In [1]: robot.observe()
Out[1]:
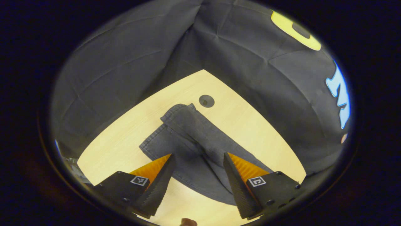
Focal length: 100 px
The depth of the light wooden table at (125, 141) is 257 mm.
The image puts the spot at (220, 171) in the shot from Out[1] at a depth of 255 mm.
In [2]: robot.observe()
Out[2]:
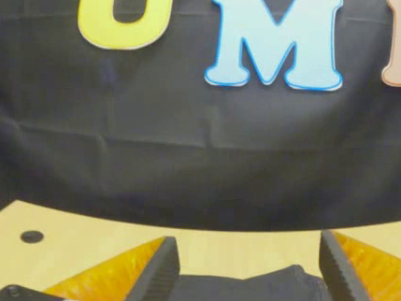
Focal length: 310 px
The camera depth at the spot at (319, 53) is 715 mm.
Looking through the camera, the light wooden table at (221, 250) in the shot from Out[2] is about 670 mm away.
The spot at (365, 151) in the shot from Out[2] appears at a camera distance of 796 mm.
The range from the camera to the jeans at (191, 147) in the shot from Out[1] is 288 mm.
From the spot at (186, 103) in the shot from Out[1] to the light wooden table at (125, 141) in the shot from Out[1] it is 278 mm.
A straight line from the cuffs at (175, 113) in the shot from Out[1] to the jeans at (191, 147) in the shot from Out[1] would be 135 mm long.
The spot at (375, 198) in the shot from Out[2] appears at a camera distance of 827 mm.
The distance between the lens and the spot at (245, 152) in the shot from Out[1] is 311 mm.
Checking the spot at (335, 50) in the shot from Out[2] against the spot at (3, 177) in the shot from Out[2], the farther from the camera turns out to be the spot at (3, 177) in the shot from Out[2].
